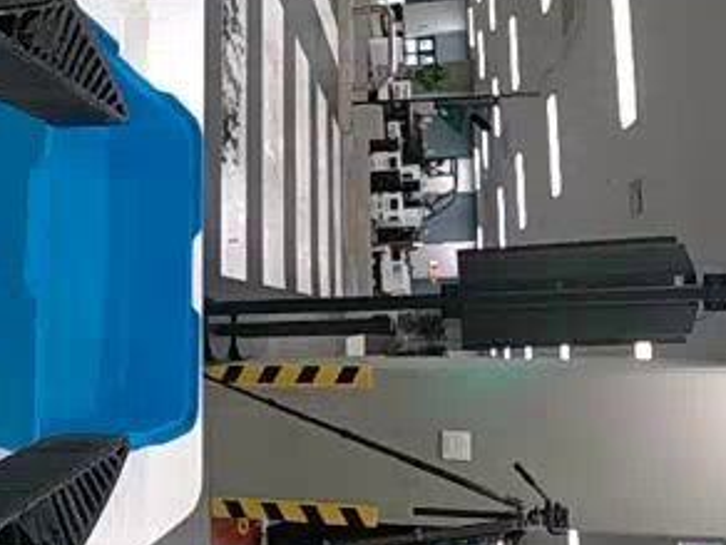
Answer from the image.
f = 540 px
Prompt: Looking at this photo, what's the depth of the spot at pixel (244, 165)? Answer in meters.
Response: Roughly 3.23 m.

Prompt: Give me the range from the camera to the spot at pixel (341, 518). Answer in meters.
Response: Roughly 2.45 m.

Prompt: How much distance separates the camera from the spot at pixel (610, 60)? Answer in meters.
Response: Roughly 5.00 m.

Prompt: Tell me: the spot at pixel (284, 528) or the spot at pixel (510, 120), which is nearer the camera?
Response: The spot at pixel (284, 528).

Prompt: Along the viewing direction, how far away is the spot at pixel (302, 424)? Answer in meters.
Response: Roughly 2.54 m.

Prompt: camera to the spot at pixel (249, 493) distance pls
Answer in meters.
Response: Roughly 2.52 m.

